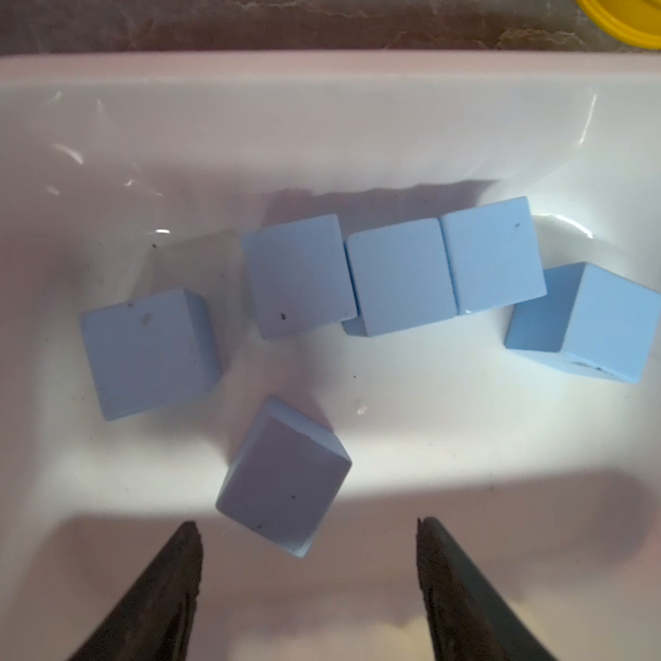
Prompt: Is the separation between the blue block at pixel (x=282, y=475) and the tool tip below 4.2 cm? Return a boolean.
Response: true

